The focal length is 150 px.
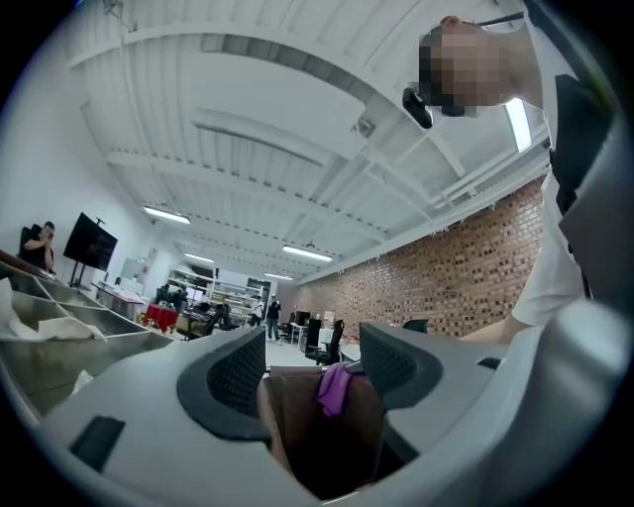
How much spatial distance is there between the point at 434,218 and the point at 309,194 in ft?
7.193

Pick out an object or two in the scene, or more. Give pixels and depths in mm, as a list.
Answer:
- cloth (333, 387): 402 mm

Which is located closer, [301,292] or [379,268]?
[379,268]

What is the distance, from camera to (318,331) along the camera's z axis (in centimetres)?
398.0

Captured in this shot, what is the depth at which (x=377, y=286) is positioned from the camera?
9.979 feet

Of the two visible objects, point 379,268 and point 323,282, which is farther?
point 323,282

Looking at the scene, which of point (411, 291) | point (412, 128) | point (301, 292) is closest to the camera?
point (412, 128)

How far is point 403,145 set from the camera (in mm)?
1350

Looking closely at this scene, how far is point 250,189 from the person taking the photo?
203.0 centimetres

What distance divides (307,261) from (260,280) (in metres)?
1.999

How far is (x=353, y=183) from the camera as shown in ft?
6.465

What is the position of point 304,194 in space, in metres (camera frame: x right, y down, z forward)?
(-0.195, -0.921, 2.301)

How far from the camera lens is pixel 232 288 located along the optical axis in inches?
198.18

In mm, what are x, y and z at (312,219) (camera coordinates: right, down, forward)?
(-84, -641, 2887)

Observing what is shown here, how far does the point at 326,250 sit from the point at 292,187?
2.483 meters

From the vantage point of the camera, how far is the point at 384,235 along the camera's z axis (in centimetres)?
312.2

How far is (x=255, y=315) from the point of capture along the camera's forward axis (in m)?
5.229

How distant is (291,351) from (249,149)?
4839 millimetres
